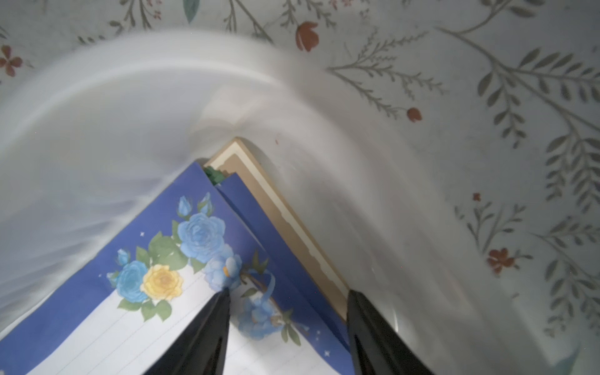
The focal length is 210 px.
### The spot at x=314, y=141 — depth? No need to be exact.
Depth: 4 inches.

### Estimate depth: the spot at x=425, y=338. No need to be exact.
Depth: 4 inches.

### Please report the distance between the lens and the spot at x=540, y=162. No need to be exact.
Its depth is about 4 inches.

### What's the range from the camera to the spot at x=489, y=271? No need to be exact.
Around 4 inches.

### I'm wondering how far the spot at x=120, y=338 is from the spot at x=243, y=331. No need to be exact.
About 2 inches apart.

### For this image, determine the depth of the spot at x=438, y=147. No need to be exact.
About 4 inches from the camera.

